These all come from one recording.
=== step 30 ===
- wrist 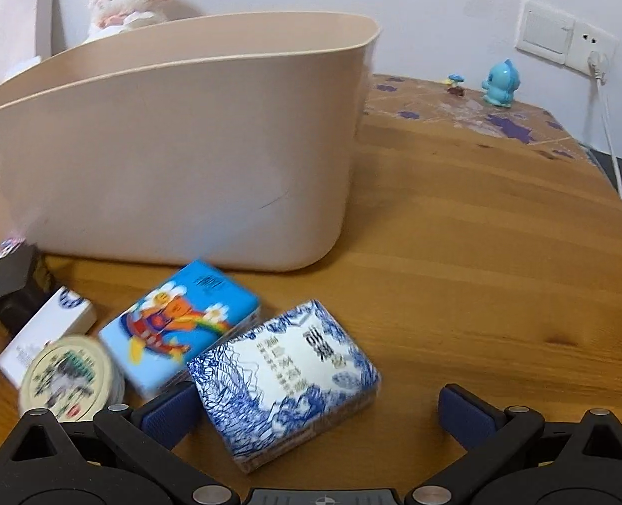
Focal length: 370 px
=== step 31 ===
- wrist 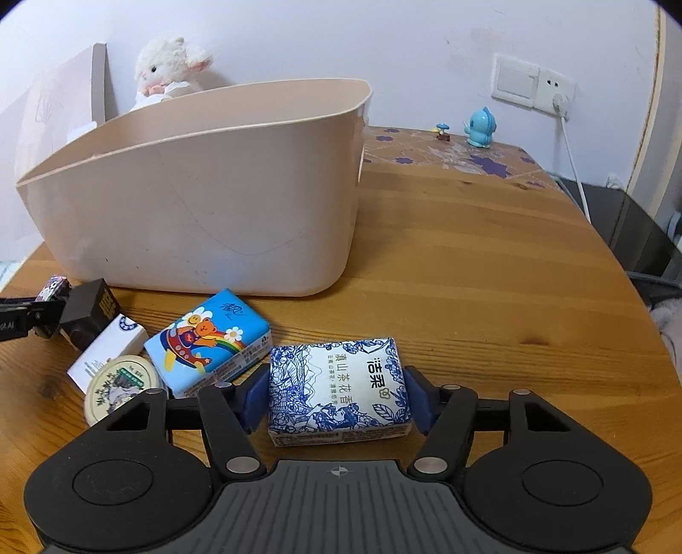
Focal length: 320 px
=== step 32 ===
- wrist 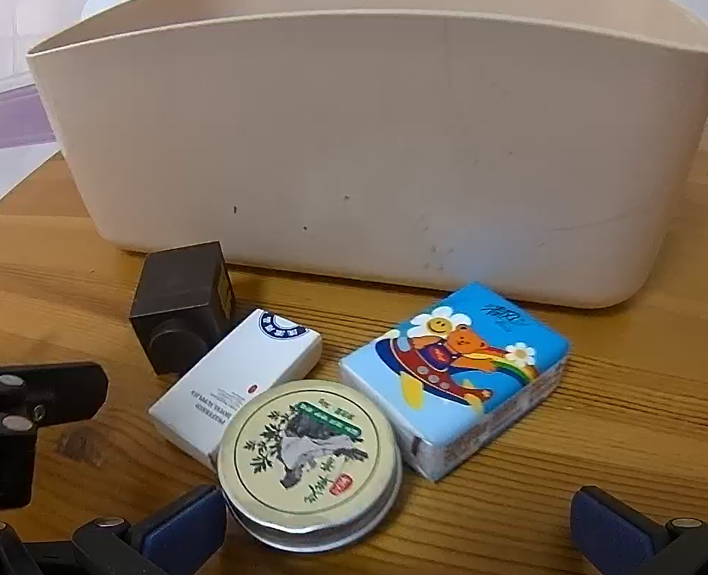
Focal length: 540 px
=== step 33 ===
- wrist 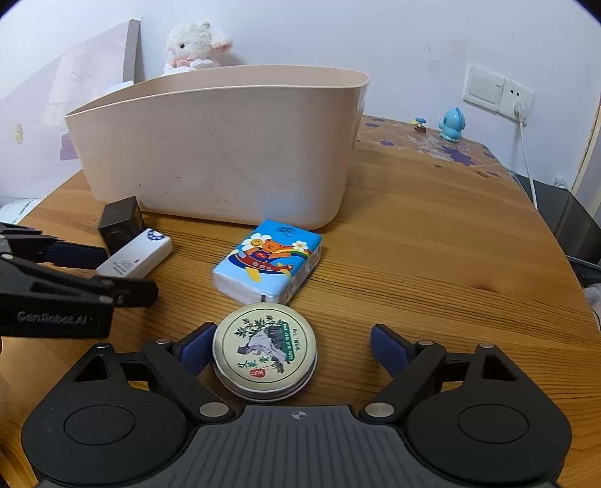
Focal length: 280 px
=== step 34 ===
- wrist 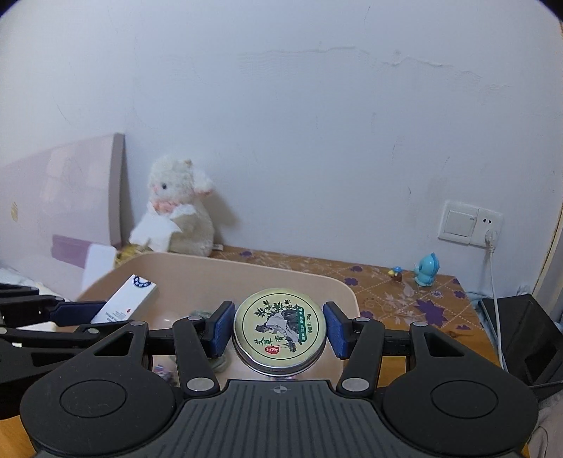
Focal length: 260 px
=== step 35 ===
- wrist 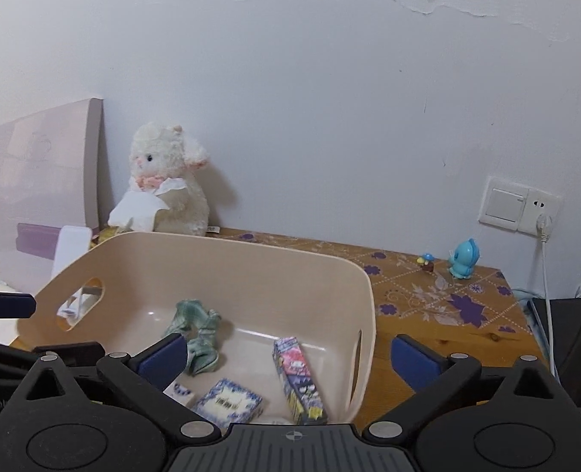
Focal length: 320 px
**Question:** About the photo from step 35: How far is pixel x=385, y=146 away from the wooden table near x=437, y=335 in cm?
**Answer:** 31.4

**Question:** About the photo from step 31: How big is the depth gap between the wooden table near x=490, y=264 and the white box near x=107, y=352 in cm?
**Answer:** 7.7

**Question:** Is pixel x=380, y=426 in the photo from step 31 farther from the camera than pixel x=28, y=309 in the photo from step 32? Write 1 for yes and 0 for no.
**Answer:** 0

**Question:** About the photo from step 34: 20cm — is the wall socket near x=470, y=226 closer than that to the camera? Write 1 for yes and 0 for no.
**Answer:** 0

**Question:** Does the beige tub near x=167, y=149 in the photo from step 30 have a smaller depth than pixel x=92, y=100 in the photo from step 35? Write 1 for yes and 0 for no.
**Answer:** 1

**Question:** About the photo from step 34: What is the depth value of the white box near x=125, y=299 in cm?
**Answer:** 18.0

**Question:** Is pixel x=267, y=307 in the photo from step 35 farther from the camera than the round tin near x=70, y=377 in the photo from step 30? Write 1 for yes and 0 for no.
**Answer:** 1

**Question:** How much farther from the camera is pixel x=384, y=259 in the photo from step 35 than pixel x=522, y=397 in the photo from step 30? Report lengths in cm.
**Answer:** 40.7

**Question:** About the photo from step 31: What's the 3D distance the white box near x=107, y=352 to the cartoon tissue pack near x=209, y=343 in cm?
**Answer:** 7.9

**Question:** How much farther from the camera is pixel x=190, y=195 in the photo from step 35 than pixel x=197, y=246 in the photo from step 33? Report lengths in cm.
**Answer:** 31.3

